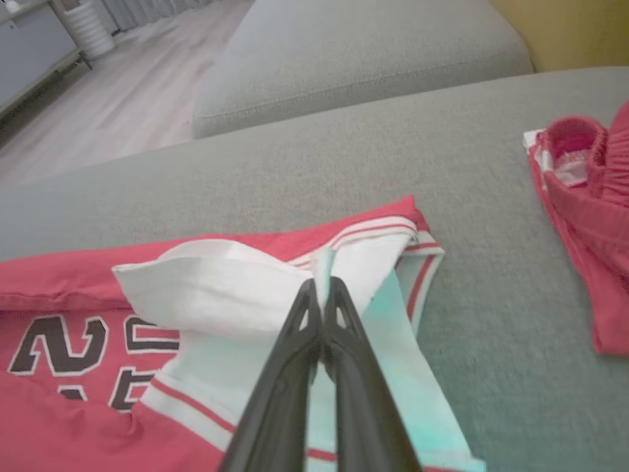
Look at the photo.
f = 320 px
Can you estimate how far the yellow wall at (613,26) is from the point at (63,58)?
3.082 meters
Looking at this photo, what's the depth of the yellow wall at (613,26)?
0.370 meters
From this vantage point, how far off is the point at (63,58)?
2.346 meters
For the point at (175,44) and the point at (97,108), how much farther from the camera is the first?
0.538 meters
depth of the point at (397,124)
0.302 meters
